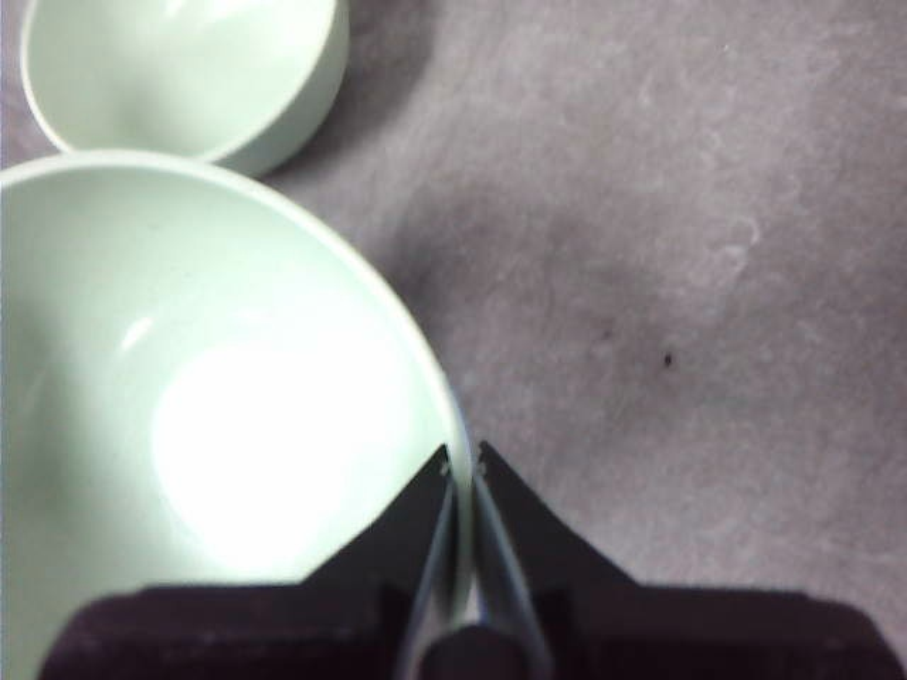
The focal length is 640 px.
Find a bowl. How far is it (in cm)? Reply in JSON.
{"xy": [228, 84], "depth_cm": 30.3}
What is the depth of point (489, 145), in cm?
27.0
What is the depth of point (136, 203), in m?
0.140
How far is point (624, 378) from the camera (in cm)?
24.2
